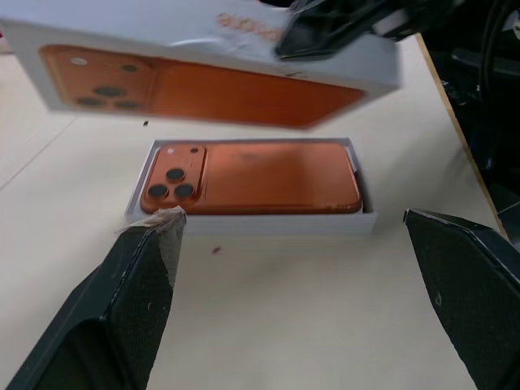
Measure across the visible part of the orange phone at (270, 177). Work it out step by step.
Physical size ≈ 16.1 cm
Edge pixels: (148, 177), (354, 177)
Size in the image = 354 - 148 = 206 px
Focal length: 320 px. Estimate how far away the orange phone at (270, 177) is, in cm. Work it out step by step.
Depth = focal length × physical size / size in the image = 320 × 16.1 / 206 = 25.0 cm
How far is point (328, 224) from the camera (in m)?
0.227
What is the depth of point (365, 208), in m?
0.240
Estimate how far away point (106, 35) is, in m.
0.131
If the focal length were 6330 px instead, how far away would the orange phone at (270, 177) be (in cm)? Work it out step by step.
Depth = focal length × physical size / size in the image = 6330 × 16.1 / 206 = 494.7 cm
